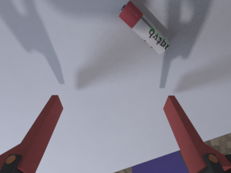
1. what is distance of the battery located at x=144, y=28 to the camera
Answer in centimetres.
9.8 centimetres
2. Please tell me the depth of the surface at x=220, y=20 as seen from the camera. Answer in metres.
0.107 metres
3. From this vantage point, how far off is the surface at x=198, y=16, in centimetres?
10.6 centimetres
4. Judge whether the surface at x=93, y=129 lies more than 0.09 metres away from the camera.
yep
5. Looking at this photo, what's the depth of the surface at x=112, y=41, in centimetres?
11.6 centimetres
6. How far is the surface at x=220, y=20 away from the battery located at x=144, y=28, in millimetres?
73 millimetres
